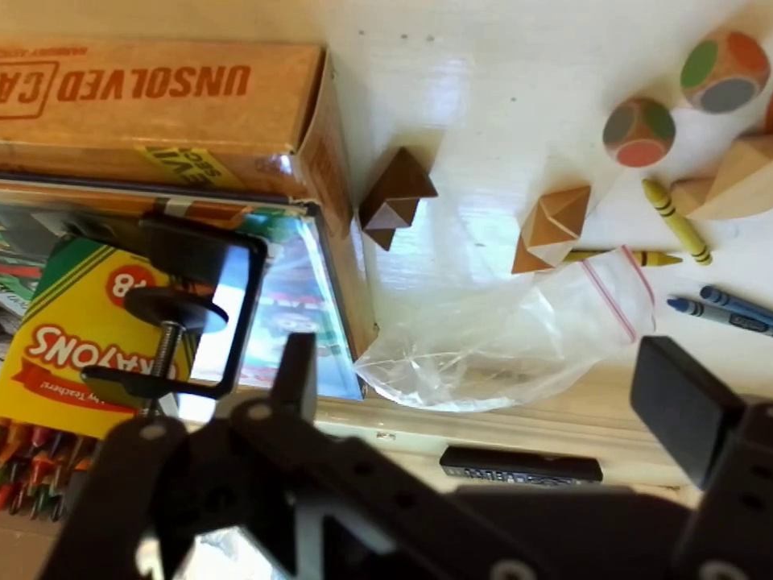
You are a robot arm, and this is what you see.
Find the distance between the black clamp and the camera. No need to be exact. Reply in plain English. From the viewpoint of this photo, the black clamp is 24 centimetres away.
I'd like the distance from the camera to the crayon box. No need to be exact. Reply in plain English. Seen from the camera, the crayon box lies at a depth of 25 centimetres.
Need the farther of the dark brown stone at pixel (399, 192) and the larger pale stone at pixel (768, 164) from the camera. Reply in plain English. Looking at the dark brown stone at pixel (399, 192) and the larger pale stone at pixel (768, 164), the one further back is the dark brown stone.
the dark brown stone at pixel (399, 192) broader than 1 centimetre yes
